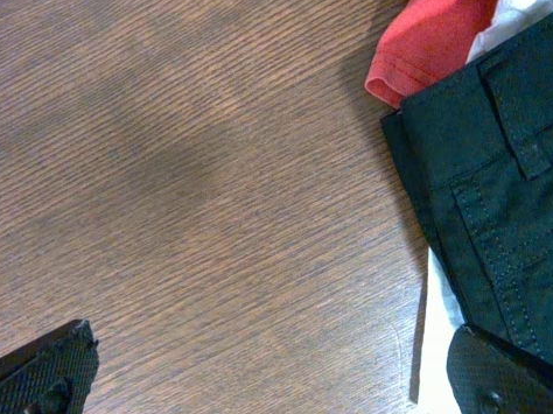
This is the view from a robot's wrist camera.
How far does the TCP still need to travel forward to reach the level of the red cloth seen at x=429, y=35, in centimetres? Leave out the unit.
12.4
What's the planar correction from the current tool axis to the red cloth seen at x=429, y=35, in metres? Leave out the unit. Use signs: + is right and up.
[0.074, 0.069]
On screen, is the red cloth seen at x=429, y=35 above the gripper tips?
yes
